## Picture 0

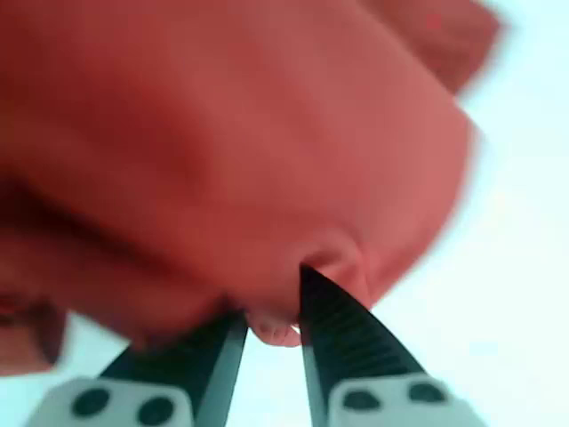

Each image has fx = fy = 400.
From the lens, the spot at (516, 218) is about 0.145 m away.
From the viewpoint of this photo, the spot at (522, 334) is 0.151 m away.
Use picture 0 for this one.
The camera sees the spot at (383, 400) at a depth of 0.073 m.
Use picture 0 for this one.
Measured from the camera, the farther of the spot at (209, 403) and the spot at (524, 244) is the spot at (524, 244).
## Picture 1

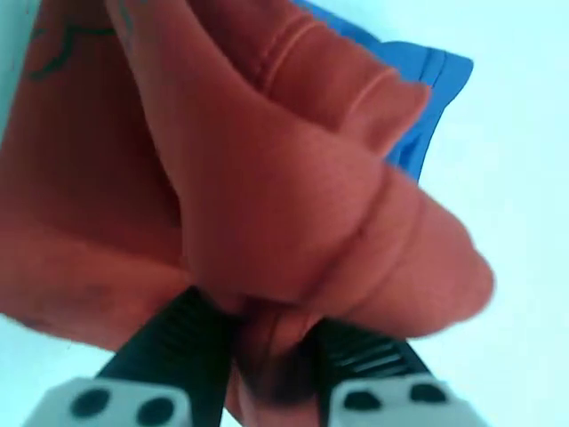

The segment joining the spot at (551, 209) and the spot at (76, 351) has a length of 0.303 m.
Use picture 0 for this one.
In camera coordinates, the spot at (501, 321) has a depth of 0.153 m.
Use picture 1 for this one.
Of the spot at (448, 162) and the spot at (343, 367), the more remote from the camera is the spot at (448, 162).
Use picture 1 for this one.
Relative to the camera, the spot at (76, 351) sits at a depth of 0.210 m.
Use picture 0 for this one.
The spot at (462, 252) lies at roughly 0.147 m from the camera.
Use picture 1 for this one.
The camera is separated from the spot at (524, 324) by 0.286 m.
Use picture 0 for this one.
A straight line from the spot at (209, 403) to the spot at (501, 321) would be 0.120 m long.
